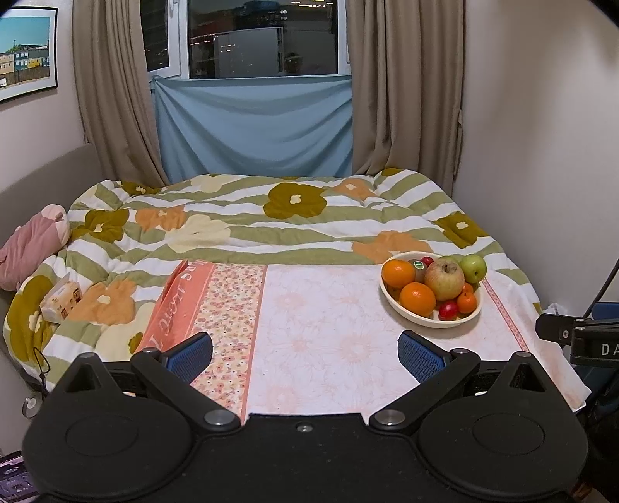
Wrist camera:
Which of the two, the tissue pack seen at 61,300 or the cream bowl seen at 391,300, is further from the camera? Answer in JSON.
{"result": "tissue pack"}
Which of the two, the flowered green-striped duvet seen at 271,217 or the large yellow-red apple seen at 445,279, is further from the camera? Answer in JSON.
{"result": "flowered green-striped duvet"}
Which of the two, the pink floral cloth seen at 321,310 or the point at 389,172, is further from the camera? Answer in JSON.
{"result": "point at 389,172"}
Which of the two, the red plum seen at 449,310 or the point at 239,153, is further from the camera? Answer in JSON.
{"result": "point at 239,153"}
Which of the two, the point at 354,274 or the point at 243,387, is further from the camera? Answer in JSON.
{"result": "point at 354,274"}
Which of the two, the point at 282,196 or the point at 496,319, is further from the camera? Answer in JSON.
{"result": "point at 282,196"}
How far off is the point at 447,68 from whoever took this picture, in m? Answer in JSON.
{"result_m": 1.133}
